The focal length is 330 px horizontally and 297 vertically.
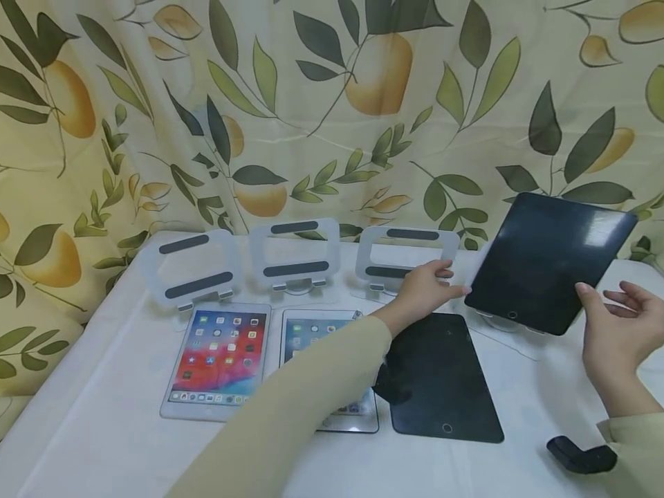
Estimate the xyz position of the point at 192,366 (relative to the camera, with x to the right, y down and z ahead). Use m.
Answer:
(-0.207, 0.195, 0.470)

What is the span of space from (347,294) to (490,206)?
30.8 centimetres

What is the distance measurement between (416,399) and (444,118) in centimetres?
44.6

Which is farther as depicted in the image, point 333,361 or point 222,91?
point 222,91

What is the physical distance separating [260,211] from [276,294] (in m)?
0.19

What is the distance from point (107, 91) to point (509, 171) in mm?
672

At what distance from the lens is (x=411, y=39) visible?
1.406 feet

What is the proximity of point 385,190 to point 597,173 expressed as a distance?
31.6 cm

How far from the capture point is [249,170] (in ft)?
1.92

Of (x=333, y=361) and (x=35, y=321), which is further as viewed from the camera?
(x=35, y=321)

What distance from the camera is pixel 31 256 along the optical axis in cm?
44.9

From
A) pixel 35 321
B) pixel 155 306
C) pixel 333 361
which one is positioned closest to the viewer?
pixel 333 361

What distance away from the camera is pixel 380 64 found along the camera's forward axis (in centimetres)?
46.5

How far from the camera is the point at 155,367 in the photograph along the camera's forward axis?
0.47 metres

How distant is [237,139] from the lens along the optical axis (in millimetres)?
541

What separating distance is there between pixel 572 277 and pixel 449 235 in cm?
16.4

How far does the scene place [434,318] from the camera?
0.57 metres

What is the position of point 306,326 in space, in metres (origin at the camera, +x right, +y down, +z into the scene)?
(-0.043, 0.142, 0.544)

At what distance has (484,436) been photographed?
443mm

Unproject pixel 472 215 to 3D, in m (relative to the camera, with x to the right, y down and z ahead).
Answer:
(0.254, -0.068, 0.651)

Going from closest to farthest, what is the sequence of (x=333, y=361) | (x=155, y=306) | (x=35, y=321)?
(x=333, y=361) < (x=35, y=321) < (x=155, y=306)

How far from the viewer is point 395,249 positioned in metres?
0.71
